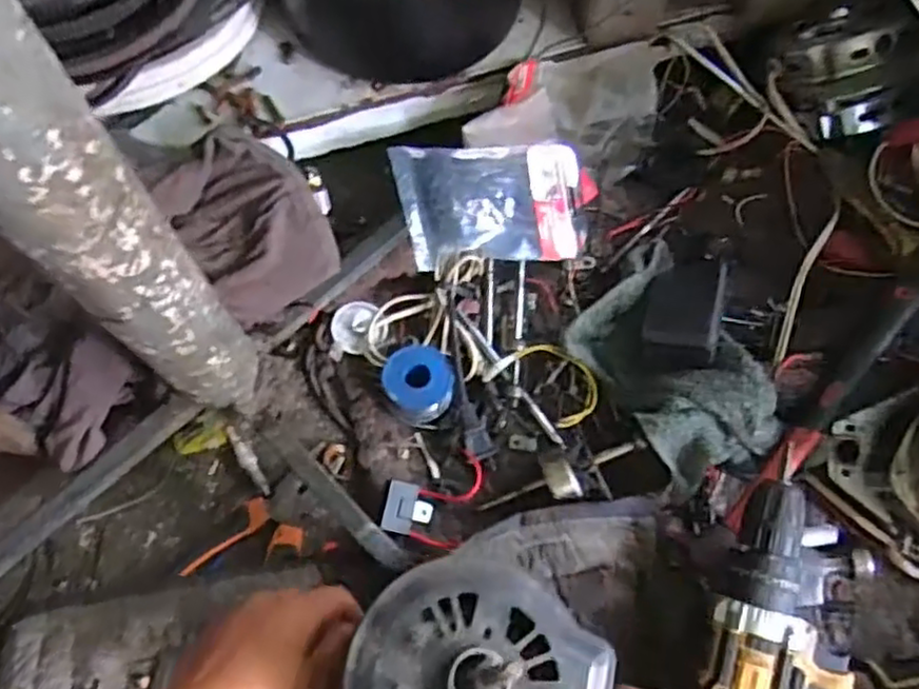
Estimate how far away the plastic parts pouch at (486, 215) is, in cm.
59.6
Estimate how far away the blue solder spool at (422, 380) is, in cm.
56.2
